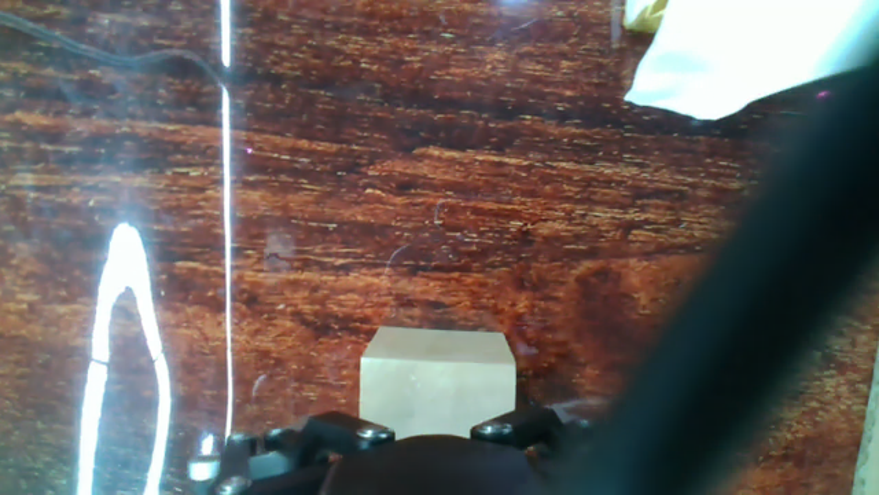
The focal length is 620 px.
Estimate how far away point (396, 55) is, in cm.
27.8
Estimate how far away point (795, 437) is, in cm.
28.5
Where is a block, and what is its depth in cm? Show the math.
Pixel: (437, 373)
Edge pixels: (360, 382), (515, 382)
Span in pixels = 515 - 360 = 155 px
Physical span ≈ 5.6 cm
Distance from the camera = focal length * physical span / span in pixels = 620 * 5.6 / 155 = 22.4 cm
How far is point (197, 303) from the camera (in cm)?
28.3
